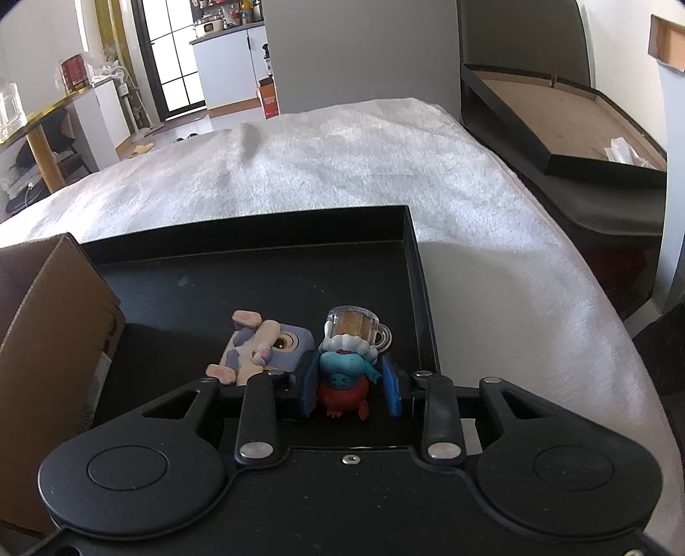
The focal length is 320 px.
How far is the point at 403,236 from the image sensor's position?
227mm

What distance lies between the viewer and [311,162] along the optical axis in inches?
14.20

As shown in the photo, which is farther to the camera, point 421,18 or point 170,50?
point 170,50

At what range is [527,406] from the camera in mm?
71

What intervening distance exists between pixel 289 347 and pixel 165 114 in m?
3.35

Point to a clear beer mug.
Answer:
(355,326)

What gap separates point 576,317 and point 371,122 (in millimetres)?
382

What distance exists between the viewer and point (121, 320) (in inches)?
7.65

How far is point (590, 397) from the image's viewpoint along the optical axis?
131 mm

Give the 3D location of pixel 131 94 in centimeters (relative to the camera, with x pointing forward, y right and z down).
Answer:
(203.6, -203.5, -171.8)

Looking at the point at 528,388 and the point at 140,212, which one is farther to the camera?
the point at 140,212

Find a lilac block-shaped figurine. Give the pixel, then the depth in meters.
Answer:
(260, 353), 0.138 meters

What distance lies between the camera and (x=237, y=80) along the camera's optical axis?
2012 mm

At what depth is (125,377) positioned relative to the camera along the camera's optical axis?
0.554 ft

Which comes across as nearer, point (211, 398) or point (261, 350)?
point (211, 398)

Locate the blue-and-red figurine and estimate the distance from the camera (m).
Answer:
[345, 377], 0.122 m

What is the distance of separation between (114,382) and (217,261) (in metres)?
0.12

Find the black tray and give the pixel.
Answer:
(410, 265)

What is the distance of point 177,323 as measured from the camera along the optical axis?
0.20m

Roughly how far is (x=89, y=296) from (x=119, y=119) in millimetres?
2960

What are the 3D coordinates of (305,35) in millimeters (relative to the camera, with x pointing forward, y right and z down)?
(1021, -191, -1013)
